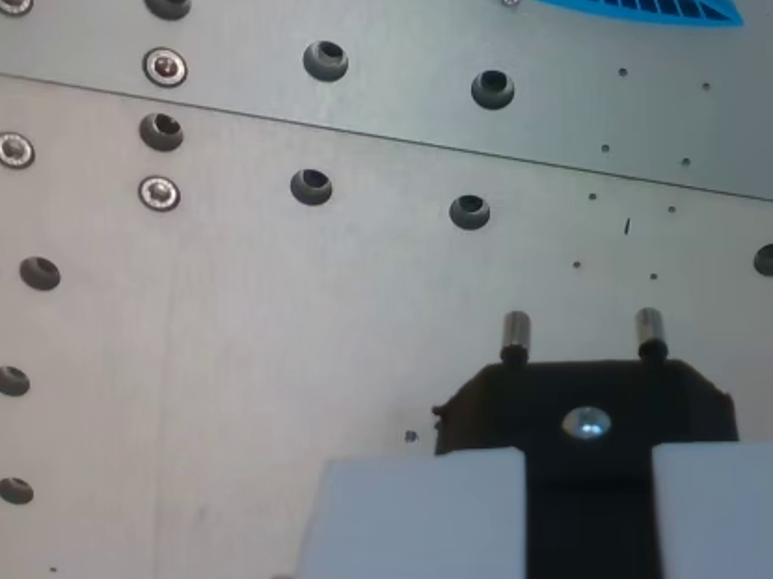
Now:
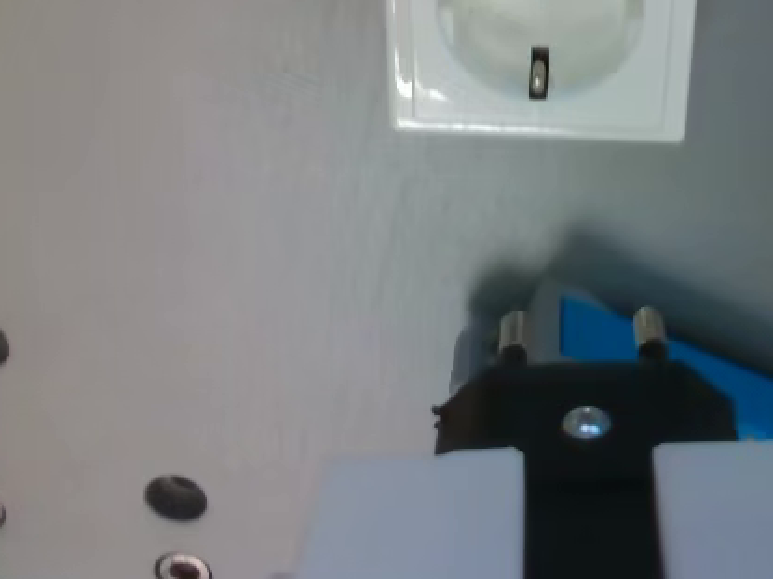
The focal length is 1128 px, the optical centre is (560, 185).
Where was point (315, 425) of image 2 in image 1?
out of view
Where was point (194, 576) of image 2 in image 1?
[172, 71]
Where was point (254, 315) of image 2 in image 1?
out of view
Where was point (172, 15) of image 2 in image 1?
out of view
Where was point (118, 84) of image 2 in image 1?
out of view
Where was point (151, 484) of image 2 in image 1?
out of view
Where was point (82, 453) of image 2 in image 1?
out of view
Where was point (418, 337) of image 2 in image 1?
out of view
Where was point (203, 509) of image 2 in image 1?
[186, 10]
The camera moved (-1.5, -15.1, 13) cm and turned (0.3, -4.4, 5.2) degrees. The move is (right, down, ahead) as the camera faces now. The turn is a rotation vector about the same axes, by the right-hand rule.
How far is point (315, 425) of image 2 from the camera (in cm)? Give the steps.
Match in image 1: out of view, so can't triangulate
Depth: about 32.3 cm
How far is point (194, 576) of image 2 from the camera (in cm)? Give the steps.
Match in image 1: (172, 71)
Lens distortion: small
Without the rotation = (172, 71) rotated by (-0.3, 4.4, -5.2) degrees = (258, 110)
Disparity in y = 110 - 576 = -466 px
Pixels from centre = 110 - 185 = -75 px
Depth = (focal length * move down - pixels from centre * move ahead) / disparity = (1128 * (-15.1) - (-75) * 13) / (-466) = (-17032.8 - (-975)) / (-466) = -16057.8 / (-466) = 34.5 cm
